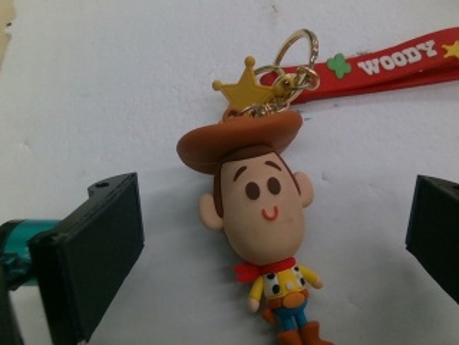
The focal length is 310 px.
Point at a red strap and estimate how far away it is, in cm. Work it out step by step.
Location: (455, 53)
Edges: (400, 45), (408, 86)
Span in pixels = √((408 - 400)² + (86 - 45)²) = 42 px
Actual span ≈ 1.8 cm
Depth = focal length · actual span / span in pixels = 310 · 1.8 / 42 = 13.3 cm
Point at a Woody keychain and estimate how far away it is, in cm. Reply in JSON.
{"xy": [260, 197], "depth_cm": 8.6}
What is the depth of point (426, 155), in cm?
12.1
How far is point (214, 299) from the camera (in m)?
0.098
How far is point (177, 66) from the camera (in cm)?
15.0
